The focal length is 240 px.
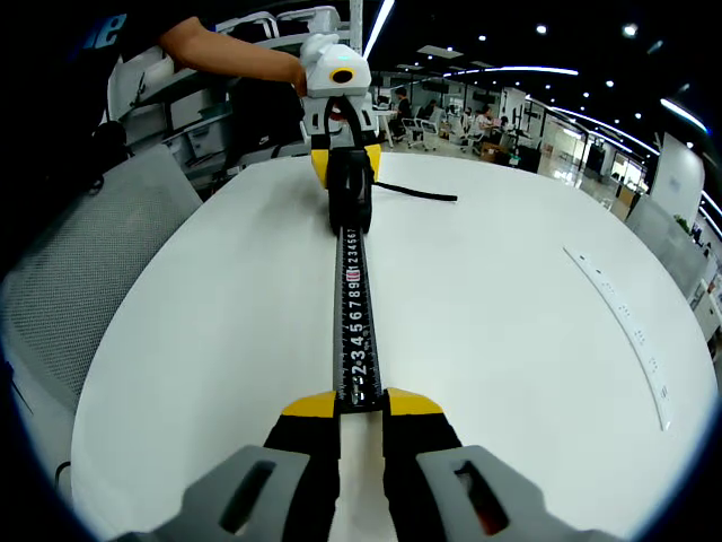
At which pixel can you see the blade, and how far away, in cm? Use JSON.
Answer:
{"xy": [352, 328], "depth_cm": 15.1}

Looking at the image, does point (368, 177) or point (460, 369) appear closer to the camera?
point (460, 369)

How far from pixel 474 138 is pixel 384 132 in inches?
75.96

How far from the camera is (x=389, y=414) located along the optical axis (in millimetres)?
84

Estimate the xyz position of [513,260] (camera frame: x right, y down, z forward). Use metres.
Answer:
(0.165, -0.021, 0.229)

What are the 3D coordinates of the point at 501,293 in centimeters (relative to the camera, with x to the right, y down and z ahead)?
(12.3, 1.2, 19.2)

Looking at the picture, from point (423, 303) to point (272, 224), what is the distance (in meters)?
0.206

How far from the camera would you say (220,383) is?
127 mm

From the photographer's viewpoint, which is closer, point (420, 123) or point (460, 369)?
point (460, 369)

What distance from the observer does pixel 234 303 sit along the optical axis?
18.0 centimetres

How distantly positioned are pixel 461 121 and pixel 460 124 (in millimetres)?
86

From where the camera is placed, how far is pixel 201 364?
136 mm

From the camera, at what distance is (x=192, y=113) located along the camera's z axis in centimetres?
143.2

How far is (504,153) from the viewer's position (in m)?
3.418

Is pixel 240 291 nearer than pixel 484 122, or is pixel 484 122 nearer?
pixel 240 291

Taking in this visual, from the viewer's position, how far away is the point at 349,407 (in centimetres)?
11.1

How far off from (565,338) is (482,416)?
11.5 centimetres

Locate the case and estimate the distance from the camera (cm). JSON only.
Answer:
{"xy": [348, 182], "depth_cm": 21.7}

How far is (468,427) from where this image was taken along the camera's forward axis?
111 mm
